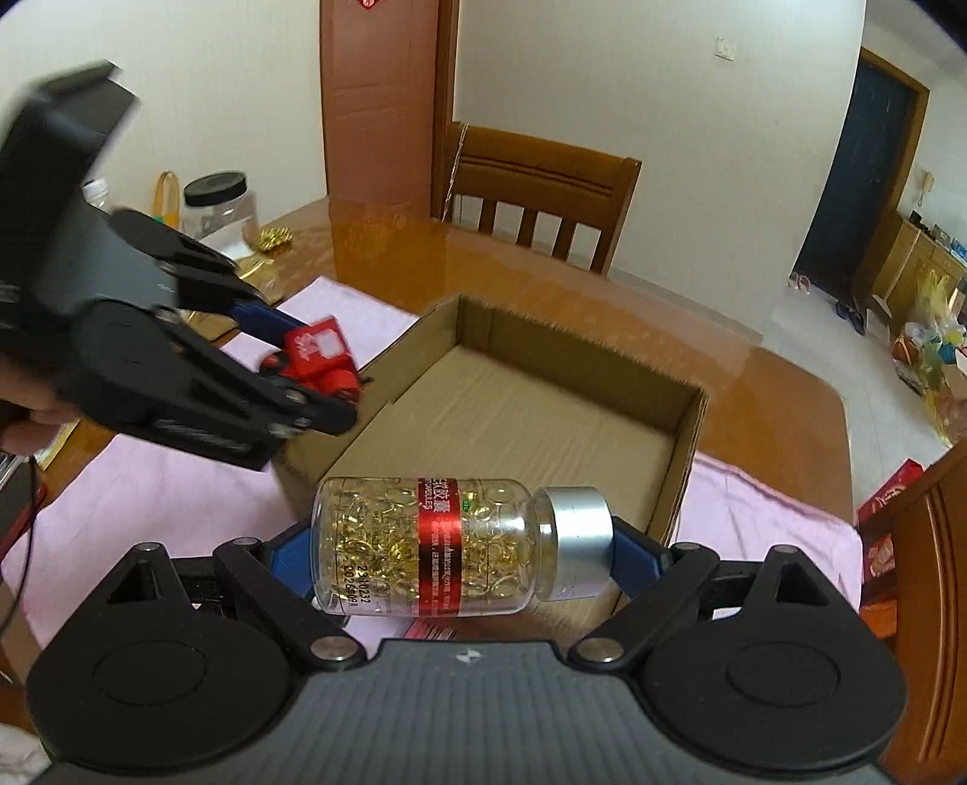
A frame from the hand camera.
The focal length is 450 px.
estimated width of the capsule bottle: 38 millimeters.
the capsule bottle camera depth: 110 millimeters.
